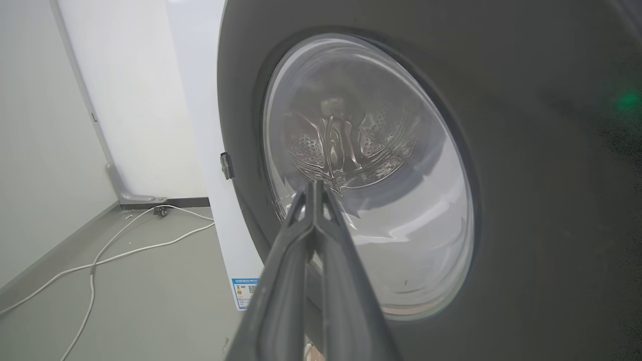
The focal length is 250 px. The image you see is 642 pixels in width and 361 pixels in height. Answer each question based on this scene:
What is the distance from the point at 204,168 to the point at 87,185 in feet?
2.848

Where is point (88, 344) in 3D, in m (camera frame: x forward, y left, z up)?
(0.590, 0.594, -0.441)

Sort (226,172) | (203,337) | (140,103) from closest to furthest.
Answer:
(226,172), (203,337), (140,103)

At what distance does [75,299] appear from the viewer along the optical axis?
0.715m

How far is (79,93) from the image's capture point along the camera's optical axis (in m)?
0.911

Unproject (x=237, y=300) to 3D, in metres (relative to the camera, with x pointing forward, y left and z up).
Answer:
(0.624, 0.209, -0.326)

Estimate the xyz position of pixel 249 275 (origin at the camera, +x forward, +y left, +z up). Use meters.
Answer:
(0.581, 0.167, -0.242)

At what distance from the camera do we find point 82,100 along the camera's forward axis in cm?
92.3

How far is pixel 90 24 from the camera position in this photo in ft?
2.725

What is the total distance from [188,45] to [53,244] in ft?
3.138

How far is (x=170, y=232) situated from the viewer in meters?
1.006

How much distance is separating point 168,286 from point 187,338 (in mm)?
218

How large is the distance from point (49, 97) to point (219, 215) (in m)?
0.850

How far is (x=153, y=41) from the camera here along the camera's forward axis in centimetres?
86.5

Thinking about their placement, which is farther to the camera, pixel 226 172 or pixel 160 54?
pixel 160 54

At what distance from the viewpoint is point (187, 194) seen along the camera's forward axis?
114.4cm

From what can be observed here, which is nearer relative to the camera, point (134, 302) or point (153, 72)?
point (134, 302)

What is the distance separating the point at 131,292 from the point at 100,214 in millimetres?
487

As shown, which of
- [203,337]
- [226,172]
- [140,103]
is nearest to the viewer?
[226,172]

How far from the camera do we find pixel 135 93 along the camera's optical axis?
941 mm

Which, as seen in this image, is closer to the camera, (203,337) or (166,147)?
(203,337)

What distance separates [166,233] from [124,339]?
454 millimetres

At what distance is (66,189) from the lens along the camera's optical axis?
864 millimetres
